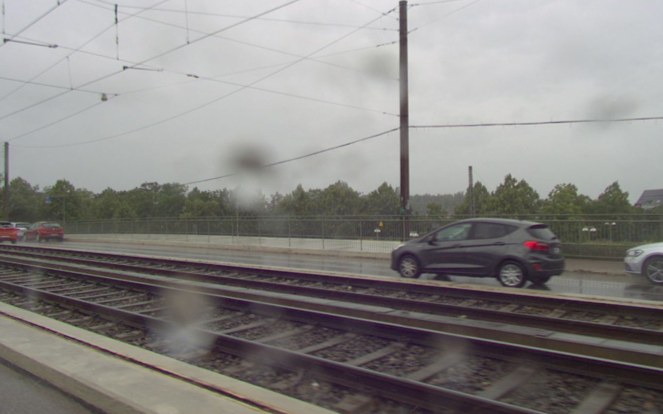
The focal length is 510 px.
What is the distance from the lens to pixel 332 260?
20775mm

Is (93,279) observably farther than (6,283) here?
No

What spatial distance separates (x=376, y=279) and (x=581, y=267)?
3.90 metres

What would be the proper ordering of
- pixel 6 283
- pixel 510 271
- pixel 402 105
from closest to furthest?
pixel 510 271 → pixel 6 283 → pixel 402 105

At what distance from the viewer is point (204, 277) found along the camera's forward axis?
40.1ft

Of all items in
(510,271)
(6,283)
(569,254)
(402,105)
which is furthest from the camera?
(402,105)

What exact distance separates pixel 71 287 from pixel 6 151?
6345cm

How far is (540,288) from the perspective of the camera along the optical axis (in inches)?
397

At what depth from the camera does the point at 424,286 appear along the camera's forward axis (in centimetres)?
959

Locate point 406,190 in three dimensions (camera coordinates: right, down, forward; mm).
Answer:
(3627, -780, 24625)

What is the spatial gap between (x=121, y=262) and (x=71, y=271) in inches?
125

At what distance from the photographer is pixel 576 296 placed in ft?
27.4

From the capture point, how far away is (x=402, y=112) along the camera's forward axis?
2463 cm

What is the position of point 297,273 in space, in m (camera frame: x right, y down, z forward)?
(-0.79, 1.52, 12.18)

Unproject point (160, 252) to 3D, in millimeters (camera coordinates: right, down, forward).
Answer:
(-9759, 2501, 29522)

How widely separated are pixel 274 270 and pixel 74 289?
443cm

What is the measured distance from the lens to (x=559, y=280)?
995 centimetres

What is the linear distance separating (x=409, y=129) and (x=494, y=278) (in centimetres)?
1449

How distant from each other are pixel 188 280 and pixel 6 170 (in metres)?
64.0

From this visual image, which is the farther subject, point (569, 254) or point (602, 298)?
point (569, 254)

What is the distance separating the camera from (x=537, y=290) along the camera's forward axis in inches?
401

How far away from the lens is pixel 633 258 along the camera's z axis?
1222cm

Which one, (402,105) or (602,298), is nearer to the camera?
(602,298)
